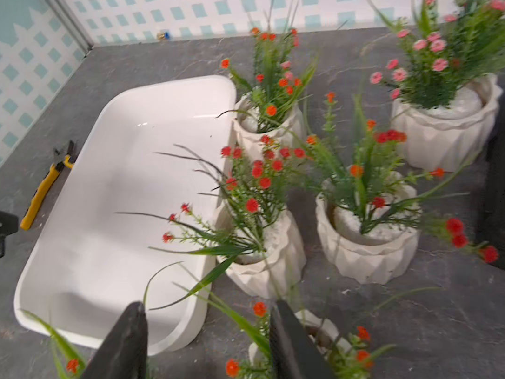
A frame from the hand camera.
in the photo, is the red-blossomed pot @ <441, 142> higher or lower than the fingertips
In the photo, the red-blossomed pot @ <441, 142> appears higher than the fingertips.
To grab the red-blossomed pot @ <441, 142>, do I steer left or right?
Easy: right.
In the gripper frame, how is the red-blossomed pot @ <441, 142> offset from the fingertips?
It's 23.0 cm right, 4.6 cm down and 22.2 cm forward.
